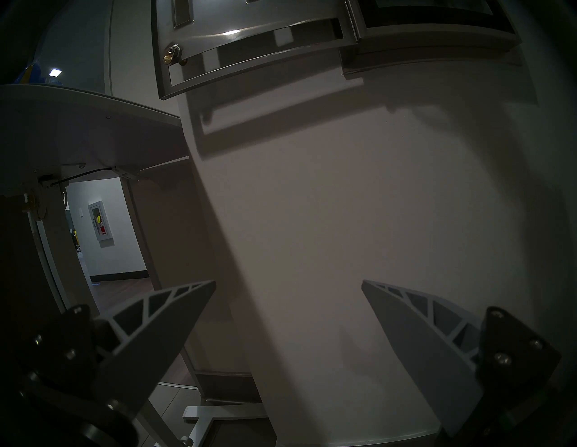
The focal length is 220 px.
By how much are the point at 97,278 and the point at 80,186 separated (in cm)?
142.1

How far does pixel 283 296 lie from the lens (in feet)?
1.321

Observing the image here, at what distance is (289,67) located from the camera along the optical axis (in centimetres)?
31.7

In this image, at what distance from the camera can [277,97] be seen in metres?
0.330

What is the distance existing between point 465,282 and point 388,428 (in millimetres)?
423

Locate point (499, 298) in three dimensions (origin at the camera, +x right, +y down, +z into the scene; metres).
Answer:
(0.397, 0.139, 0.337)

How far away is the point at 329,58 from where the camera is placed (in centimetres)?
30.5

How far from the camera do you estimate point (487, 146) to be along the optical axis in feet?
0.962

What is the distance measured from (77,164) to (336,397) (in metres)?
0.755

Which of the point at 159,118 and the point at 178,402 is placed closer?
the point at 159,118

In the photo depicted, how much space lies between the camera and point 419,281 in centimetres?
35.8

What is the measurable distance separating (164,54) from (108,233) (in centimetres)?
339.3

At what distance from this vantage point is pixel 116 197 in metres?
2.573

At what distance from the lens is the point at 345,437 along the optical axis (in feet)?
1.539

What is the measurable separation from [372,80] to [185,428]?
1.259 metres

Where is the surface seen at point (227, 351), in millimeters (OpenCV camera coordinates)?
(-235, 496, 810)

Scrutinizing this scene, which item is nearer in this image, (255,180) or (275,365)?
(255,180)

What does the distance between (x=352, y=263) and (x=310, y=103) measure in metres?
0.269

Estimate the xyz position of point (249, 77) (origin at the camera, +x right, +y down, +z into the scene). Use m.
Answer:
(-0.061, -0.236, 0.329)

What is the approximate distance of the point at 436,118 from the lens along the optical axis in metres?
0.300

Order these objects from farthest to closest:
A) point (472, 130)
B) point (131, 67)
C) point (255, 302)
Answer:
point (131, 67) → point (255, 302) → point (472, 130)

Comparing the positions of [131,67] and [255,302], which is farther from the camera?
[131,67]

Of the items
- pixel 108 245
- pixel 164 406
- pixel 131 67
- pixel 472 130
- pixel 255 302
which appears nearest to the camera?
pixel 472 130
